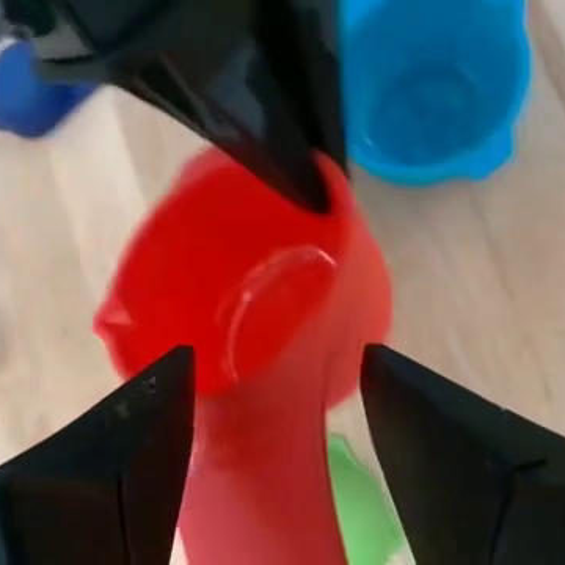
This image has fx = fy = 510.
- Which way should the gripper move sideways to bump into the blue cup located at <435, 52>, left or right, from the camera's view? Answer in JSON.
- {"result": "right"}
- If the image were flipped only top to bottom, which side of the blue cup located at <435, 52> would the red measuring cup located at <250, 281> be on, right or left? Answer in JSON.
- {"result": "left"}
